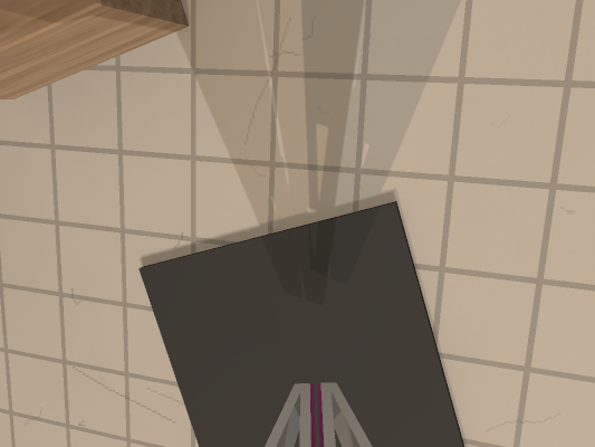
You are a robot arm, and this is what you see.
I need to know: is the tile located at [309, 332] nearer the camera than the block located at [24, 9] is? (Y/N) N
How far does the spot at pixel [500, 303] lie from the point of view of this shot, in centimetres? 14.8 centimetres
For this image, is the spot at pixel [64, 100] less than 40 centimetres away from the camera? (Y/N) Y
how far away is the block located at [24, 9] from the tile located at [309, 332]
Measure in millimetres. 102 millimetres
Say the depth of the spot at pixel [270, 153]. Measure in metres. 0.158 metres
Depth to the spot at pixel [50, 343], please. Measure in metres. 0.193 metres
